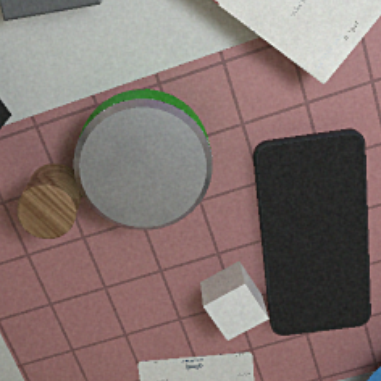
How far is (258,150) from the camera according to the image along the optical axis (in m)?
0.413

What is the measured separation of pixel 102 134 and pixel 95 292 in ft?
0.439

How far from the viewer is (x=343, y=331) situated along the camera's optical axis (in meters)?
0.476

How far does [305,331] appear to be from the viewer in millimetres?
465

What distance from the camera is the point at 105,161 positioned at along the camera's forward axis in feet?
1.253

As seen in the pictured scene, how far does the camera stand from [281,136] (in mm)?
418

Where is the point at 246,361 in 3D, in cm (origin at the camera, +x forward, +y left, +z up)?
(48.1, -4.1, -12.7)

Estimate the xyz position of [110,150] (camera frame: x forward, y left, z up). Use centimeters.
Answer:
(38.0, 4.8, 2.4)

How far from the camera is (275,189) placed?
42.3 centimetres

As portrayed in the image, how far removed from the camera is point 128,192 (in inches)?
15.35

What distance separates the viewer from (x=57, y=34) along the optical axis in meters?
0.388

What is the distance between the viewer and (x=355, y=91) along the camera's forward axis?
410 mm

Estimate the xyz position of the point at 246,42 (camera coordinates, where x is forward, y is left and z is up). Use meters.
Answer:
(0.395, -0.034, 0.091)
